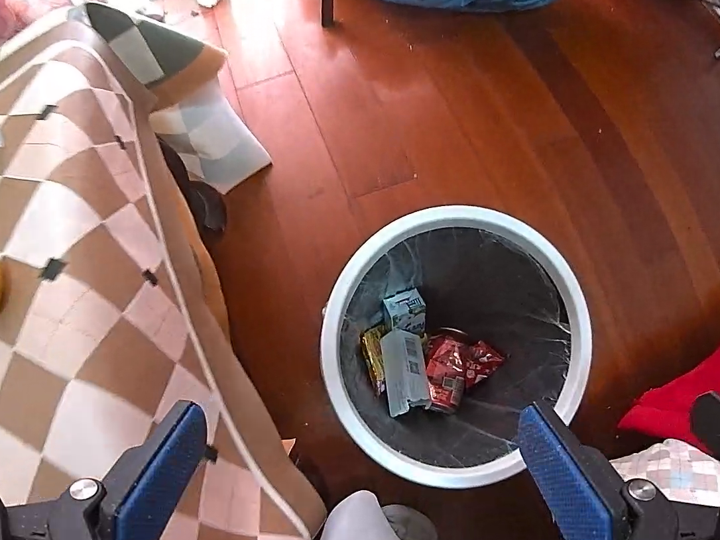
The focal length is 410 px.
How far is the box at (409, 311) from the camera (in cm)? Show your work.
Actual size ≈ 5.4 cm
Edges: (384, 311), (425, 311)
Apparent size = 425 − 384 = 41 px
Distance from the camera = focal length × actual size ÷ apparent size = 410 × 5.4 ÷ 41 = 54.0 cm
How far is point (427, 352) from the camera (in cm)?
54.3
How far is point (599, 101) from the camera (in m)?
0.72
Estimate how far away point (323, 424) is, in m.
0.58
